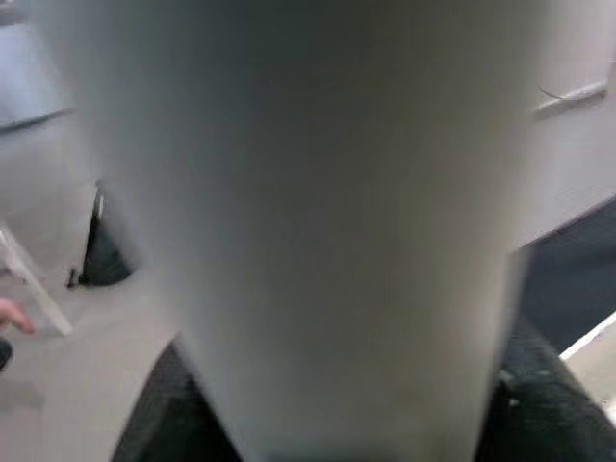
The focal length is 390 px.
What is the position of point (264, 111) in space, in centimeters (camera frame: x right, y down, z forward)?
(-0.5, -1.2, 4.0)

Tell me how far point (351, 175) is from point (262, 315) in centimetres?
2.3

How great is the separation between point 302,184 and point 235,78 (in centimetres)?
1.3

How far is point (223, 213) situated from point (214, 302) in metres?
0.01

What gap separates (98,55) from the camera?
0.04 metres

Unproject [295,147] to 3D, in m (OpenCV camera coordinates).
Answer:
(-0.001, -0.008, 0.041)

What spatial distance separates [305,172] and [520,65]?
2.5cm

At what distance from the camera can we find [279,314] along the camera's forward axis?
51 mm

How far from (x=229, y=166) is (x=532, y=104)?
35 mm

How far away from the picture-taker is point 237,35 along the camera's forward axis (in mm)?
37

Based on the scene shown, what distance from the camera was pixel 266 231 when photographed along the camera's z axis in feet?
0.15

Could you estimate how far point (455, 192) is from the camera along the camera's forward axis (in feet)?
0.15

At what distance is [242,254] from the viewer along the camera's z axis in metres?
0.05

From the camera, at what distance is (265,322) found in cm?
5.2

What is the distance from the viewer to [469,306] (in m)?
0.06

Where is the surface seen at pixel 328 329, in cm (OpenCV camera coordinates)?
(0.3, 1.4, 5.3)

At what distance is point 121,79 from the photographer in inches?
1.55
